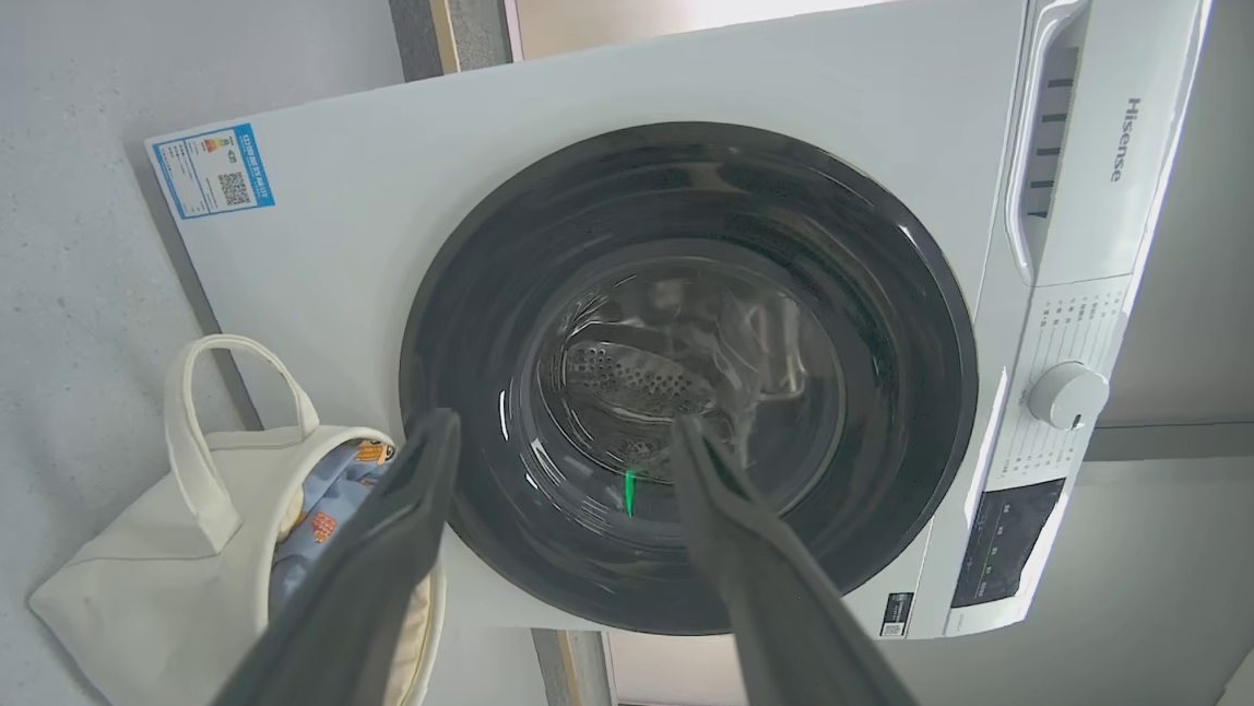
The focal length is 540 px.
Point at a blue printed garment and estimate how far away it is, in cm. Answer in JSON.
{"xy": [349, 470], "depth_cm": 46.8}
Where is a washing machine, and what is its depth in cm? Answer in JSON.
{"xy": [776, 226], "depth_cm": 41.5}
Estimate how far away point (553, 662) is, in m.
1.689
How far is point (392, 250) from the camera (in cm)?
48.6
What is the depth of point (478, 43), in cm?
108.5
